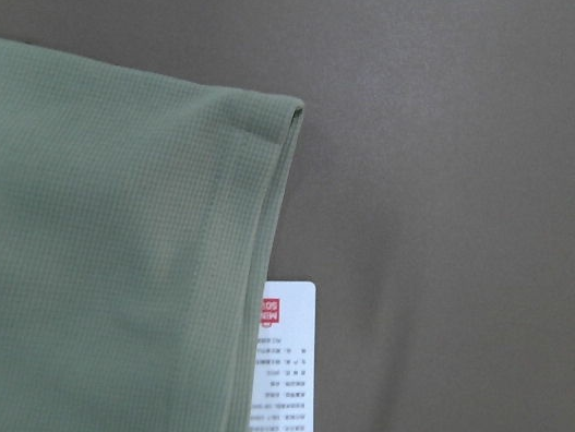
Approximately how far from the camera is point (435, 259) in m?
0.231

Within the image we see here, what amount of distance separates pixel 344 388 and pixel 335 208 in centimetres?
8.0

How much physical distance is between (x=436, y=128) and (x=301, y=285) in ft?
0.319

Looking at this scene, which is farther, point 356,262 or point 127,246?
point 356,262

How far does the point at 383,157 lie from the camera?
233 millimetres

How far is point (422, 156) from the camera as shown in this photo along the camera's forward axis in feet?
0.772

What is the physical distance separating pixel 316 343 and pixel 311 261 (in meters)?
0.036

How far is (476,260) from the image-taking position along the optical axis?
0.766 feet

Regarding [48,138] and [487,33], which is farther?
[487,33]

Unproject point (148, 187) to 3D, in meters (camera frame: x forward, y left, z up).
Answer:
(0.205, 0.056, 0.012)

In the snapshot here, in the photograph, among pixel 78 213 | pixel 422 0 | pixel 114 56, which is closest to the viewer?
pixel 78 213

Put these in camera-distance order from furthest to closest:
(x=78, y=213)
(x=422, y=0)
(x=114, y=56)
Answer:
(x=422, y=0) → (x=114, y=56) → (x=78, y=213)

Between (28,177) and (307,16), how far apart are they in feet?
0.458

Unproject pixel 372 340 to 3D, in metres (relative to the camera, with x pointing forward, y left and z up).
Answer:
(0.224, -0.038, -0.056)

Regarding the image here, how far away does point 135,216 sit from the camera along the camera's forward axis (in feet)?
0.668

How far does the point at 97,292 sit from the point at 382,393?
12.9 cm

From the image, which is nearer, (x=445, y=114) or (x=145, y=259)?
(x=145, y=259)

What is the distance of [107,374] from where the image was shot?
7.76 inches

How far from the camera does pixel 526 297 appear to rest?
235 millimetres

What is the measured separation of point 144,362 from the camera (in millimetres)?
199

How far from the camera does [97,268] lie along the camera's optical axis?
0.203m

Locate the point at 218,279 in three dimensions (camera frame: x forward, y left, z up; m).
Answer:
(0.207, 0.028, -0.026)

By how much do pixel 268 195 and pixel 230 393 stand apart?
83mm
